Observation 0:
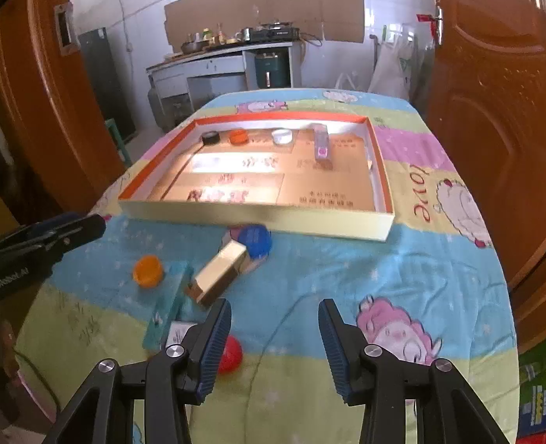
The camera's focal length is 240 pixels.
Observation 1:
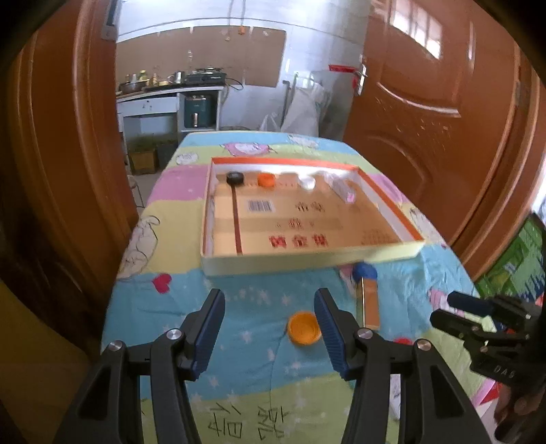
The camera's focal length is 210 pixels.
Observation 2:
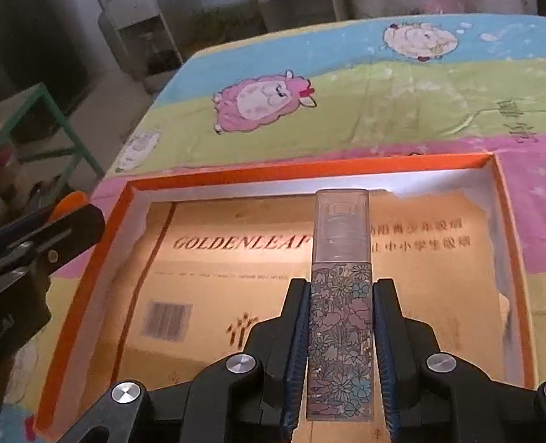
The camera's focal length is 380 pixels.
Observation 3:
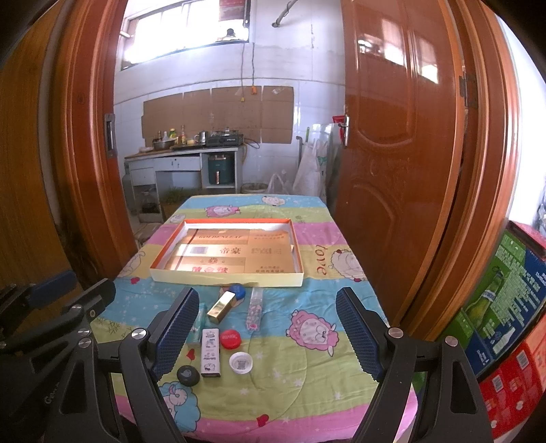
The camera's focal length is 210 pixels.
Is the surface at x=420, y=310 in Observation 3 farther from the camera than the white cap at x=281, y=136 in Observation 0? yes
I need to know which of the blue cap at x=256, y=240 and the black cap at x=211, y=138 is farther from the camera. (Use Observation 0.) black cap
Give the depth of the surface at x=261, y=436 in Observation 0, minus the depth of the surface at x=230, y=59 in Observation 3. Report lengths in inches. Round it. -62
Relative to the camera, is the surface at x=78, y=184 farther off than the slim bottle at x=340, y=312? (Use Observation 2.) yes
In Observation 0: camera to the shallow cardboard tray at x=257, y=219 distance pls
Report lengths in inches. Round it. 9
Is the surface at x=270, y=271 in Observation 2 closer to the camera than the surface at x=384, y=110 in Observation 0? yes
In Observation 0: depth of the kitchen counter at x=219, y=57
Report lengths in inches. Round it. 55
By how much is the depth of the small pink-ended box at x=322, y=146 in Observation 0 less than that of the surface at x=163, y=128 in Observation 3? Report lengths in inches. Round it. 68
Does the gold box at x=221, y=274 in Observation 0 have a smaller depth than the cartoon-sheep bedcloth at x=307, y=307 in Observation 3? yes
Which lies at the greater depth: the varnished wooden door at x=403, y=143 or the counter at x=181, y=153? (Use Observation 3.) counter
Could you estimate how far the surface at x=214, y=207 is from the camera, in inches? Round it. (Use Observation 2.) 12
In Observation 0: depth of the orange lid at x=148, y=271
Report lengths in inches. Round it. 8
